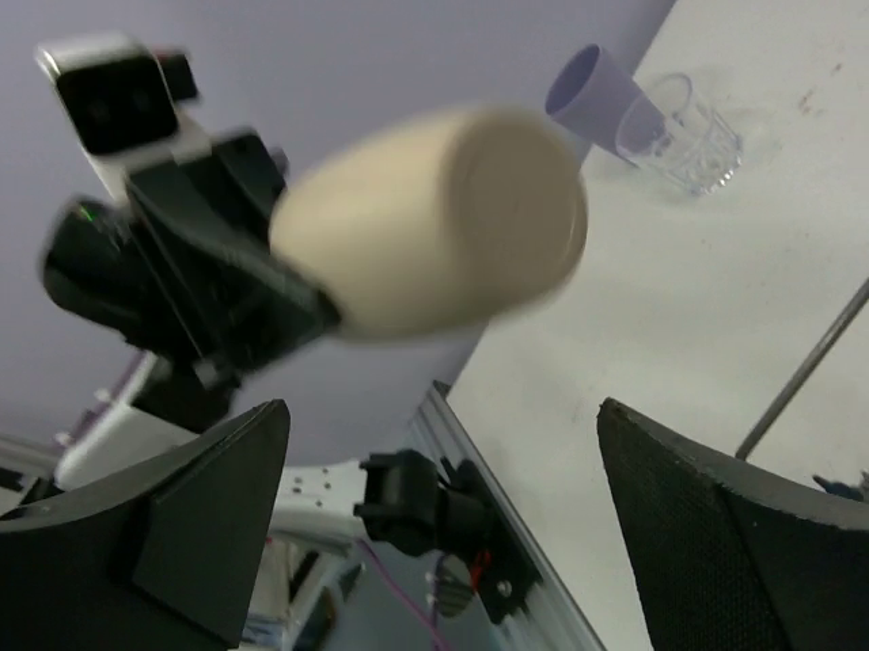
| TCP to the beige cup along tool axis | 2.3 centimeters |
